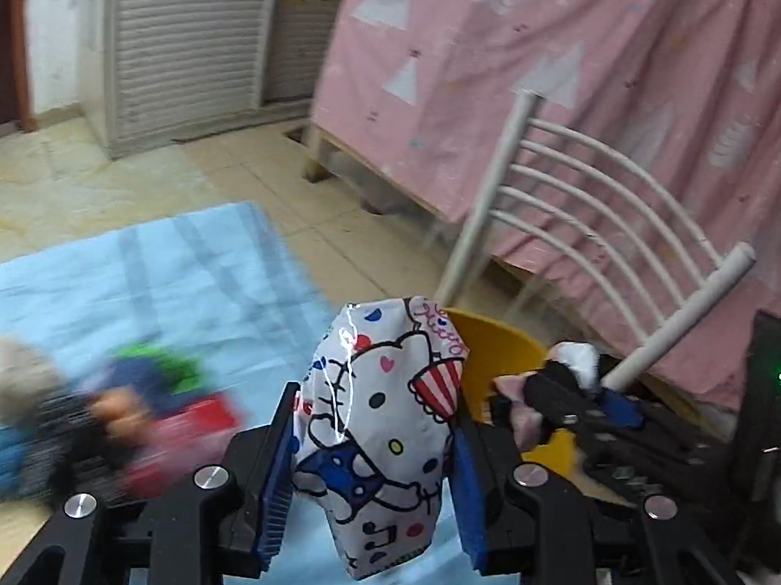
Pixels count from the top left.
What does the white cartoon-cat printed wrapper near (x=375, y=406) measure across?
[A] 0.7 inches [B] 2.6 inches [C] 1.4 inches
Answer: C
What's the distance to the yellow bin near (x=499, y=348) from the camera position?
[A] 19.2 inches [B] 37.1 inches
Answer: A
